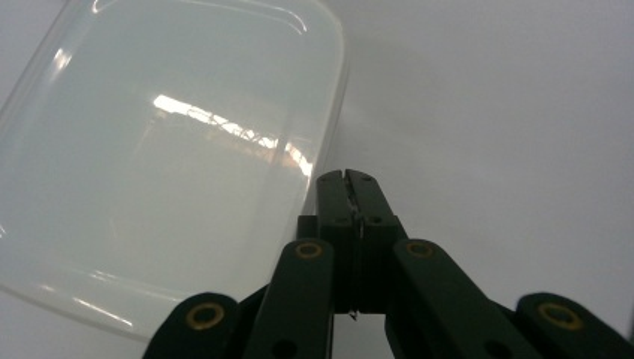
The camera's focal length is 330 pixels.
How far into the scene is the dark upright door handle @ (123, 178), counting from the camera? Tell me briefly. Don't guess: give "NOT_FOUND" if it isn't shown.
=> NOT_FOUND
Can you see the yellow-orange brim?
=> Nope
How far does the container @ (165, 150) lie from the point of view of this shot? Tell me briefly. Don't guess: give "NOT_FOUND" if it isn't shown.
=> The depth is 179 mm.
